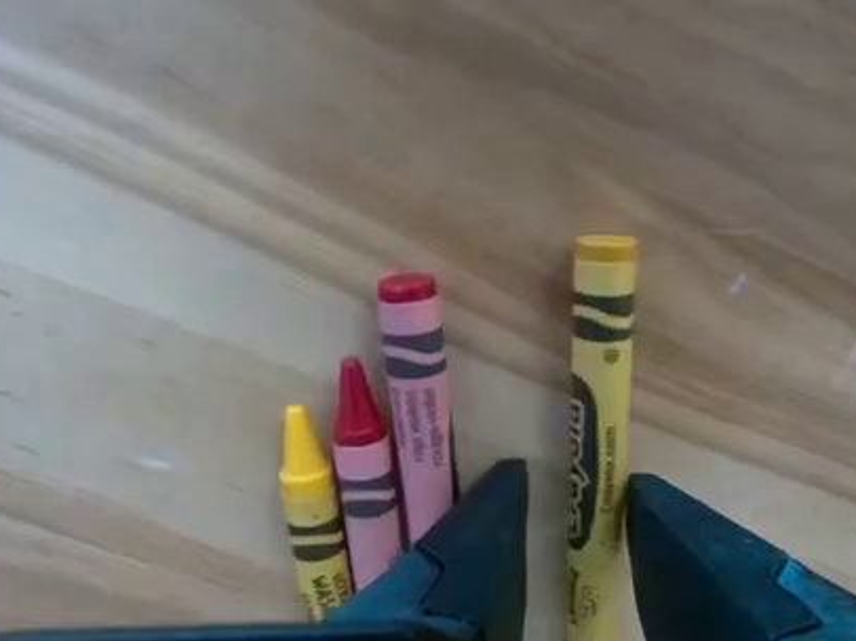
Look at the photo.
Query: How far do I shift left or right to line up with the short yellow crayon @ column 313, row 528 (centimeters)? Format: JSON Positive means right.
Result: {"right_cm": -4.3}
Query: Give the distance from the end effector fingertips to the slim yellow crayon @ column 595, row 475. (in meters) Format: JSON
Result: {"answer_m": 0.007}
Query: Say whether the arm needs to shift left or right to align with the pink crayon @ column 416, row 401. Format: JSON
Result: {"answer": "left"}
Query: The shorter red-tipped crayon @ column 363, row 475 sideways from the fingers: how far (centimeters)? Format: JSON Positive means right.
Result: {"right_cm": -3.4}
